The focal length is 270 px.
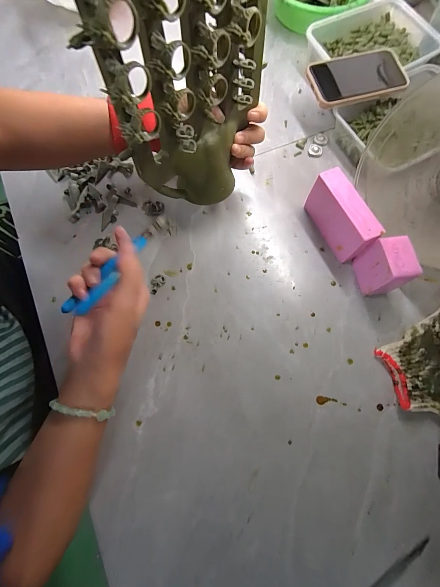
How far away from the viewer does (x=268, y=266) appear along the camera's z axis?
0.39 metres

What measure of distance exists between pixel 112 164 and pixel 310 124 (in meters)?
0.34

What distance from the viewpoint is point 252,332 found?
1.167 feet

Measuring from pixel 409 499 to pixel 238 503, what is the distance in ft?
0.64

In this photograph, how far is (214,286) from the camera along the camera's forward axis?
37.3cm

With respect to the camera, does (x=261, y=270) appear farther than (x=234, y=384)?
Yes

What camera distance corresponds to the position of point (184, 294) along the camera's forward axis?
0.37 meters

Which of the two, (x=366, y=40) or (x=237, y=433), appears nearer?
(x=237, y=433)

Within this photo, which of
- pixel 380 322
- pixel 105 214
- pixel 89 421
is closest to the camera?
pixel 89 421

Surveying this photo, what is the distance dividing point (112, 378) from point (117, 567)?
20.8 cm

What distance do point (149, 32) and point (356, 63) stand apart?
62.6cm

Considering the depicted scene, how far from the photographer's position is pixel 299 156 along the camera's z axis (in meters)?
0.45

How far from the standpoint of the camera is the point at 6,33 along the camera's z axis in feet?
1.70

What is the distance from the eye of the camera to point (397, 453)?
0.32m

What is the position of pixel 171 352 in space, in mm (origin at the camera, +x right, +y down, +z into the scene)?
(-61, 75, 345)

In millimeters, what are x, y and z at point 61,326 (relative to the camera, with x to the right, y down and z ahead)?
(-204, 42, 351)

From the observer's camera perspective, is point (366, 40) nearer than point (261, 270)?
No

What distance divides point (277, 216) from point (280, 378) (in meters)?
0.23

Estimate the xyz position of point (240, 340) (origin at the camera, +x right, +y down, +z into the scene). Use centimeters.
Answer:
(2.7, 6.0, 35.2)

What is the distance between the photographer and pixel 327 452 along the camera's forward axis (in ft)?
1.03

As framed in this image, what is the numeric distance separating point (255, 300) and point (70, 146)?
30.4cm

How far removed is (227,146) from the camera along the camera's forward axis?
0.33m

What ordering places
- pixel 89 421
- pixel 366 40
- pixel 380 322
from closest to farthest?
pixel 89 421, pixel 380 322, pixel 366 40
